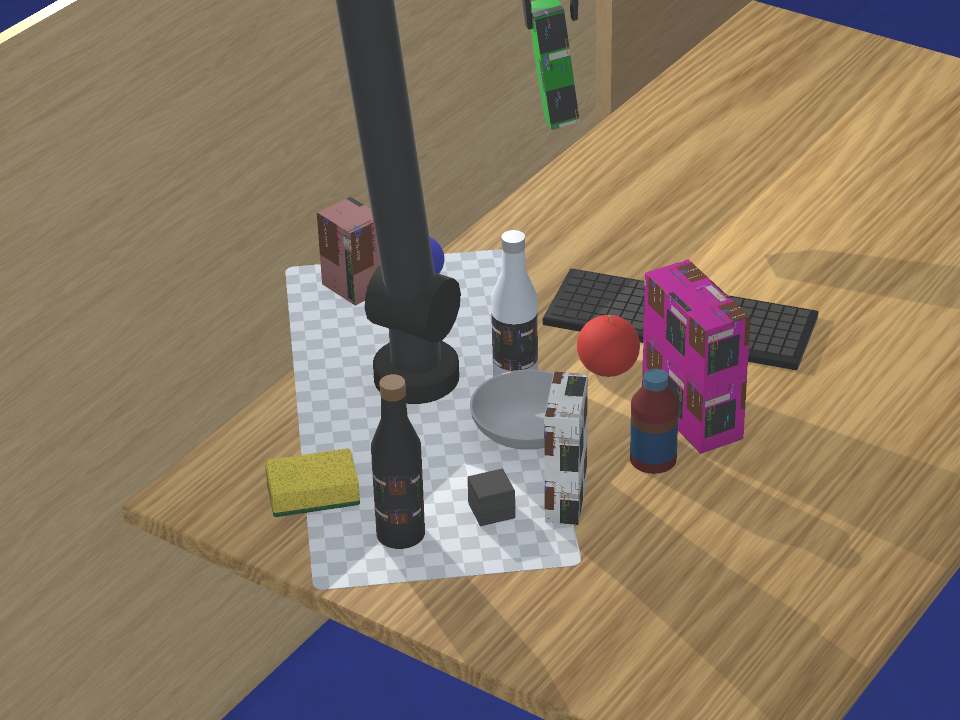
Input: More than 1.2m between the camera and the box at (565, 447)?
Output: yes
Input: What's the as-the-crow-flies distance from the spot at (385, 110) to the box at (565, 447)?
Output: 0.46m
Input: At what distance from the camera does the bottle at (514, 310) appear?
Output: 2.93m
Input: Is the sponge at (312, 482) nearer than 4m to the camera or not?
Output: yes
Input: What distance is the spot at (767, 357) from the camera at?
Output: 3.04m
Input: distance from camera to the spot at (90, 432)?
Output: 3.27m
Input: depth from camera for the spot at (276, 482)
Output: 2.81m
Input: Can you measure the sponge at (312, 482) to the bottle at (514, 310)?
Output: 0.35m
